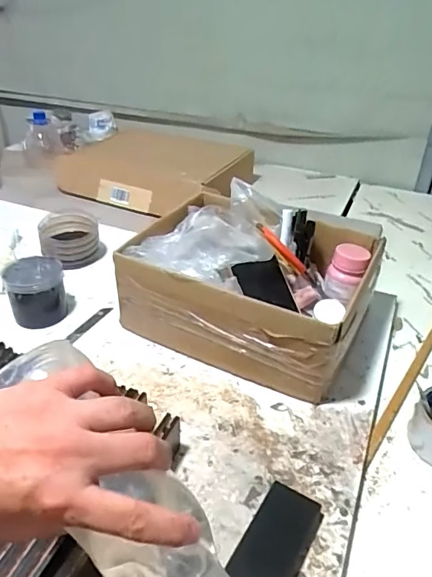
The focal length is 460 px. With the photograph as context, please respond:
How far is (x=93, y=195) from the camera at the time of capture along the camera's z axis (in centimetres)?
110.3

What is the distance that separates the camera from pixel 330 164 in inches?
48.98

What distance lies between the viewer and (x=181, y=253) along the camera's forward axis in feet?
2.040

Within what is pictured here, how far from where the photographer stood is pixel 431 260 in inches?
36.04

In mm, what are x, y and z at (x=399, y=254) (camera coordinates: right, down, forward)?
(370, -68, 930)

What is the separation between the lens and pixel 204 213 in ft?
2.240

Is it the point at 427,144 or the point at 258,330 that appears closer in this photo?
the point at 258,330

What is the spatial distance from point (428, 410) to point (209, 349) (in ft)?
0.915

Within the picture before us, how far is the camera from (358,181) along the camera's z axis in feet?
4.048

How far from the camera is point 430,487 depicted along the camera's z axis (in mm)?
502

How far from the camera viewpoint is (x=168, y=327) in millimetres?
634

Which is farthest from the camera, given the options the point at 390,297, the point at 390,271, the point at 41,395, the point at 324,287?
the point at 390,271

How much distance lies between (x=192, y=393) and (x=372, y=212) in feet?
2.298

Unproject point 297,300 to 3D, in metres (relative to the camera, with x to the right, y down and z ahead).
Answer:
(0.112, 0.017, 0.637)

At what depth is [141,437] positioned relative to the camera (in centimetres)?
25.9

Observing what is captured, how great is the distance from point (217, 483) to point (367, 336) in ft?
1.092

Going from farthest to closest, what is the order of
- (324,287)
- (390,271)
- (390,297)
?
(390,271) > (390,297) > (324,287)

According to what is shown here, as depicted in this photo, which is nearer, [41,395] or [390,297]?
[41,395]

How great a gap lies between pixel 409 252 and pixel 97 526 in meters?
0.860

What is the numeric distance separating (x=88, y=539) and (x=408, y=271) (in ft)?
2.564

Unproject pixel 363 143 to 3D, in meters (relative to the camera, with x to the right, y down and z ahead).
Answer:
(0.385, -0.378, 1.207)

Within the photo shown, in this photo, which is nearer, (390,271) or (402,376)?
(402,376)

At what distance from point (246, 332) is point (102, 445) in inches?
12.95
